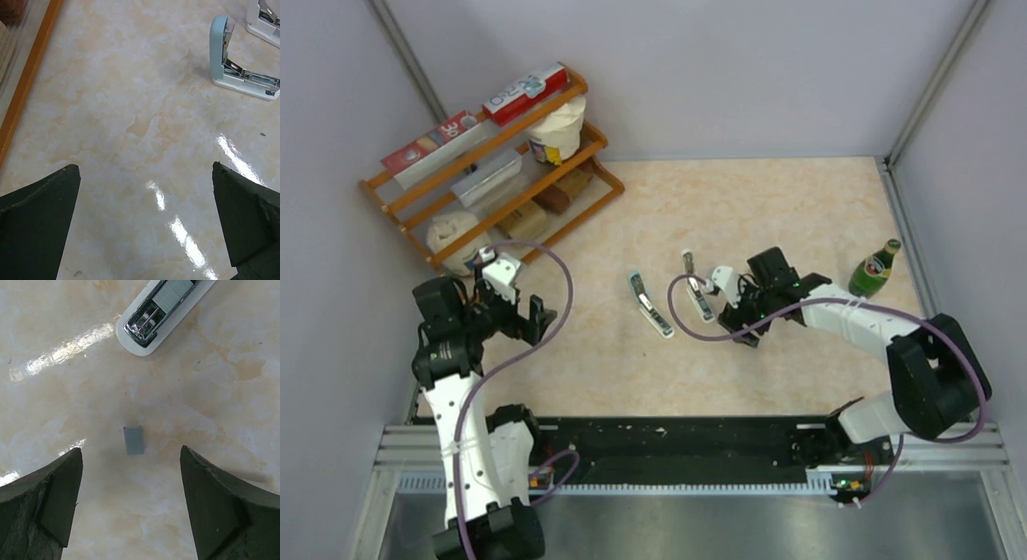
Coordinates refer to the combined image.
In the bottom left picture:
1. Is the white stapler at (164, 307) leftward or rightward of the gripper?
right
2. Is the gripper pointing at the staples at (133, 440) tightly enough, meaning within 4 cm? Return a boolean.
true
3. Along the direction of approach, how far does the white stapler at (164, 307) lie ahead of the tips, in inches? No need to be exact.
roughly 2 in
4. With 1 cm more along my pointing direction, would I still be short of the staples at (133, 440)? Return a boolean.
true
